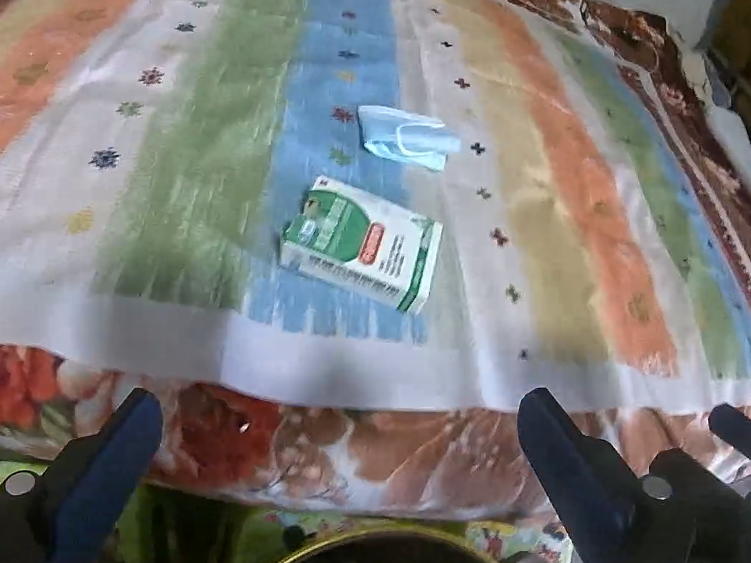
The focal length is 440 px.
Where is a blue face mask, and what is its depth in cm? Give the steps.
Location: (394, 133)
Edges: (360, 126), (457, 150)
Span in pixels = sqrt((457 - 360)^2 + (150 - 126)^2) = 100 px
Physical span ≈ 9.3 cm
Depth = focal length * physical span / span in pixels = 440 * 9.3 / 100 = 40.9 cm
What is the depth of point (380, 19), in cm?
53.9
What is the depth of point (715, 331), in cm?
40.9
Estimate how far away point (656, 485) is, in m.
0.063
